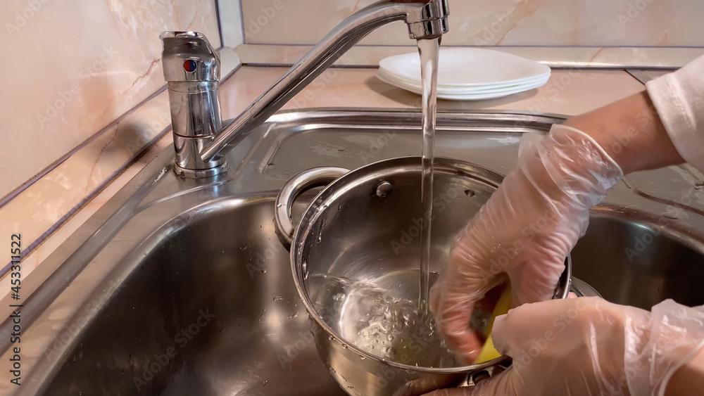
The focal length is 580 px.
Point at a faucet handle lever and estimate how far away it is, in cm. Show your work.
Pixel: (189, 58)
Edges: (159, 37), (219, 75)
Span in the image = √((219 - 159)² + (75 - 37)²) = 71 px
Physical span ≈ 6.2 cm
Distance from the camera = focal length × physical span / span in the image = 580 × 6.2 / 71 = 50.6 cm
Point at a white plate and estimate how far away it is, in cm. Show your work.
Pixel: (455, 88)
Edges: (376, 76), (545, 81)
Span in the image = √((545 - 376)² + (81 - 76)²) = 169 px
Physical span ≈ 21.1 cm
Distance from the camera = focal length × physical span / span in the image = 580 × 21.1 / 169 = 72.4 cm
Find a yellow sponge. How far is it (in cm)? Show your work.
Pixel: (496, 312)
Edges: (483, 362), (509, 286)
Span in the image = √((509 - 483)² + (362 - 286)²) = 80 px
Physical span ≈ 6.6 cm
Distance from the camera = focal length × physical span / span in the image = 580 × 6.6 / 80 = 47.9 cm
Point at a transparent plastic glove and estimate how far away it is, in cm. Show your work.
Pixel: (523, 230)
Edges: (445, 335), (591, 139)
Span in the image = √((591 - 445)² + (335 - 139)²) = 244 px
Physical span ≈ 19.1 cm
Distance from the camera = focal length × physical span / span in the image = 580 × 19.1 / 244 = 45.4 cm
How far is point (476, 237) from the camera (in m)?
0.462
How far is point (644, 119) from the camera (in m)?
0.435
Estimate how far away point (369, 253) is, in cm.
57.6
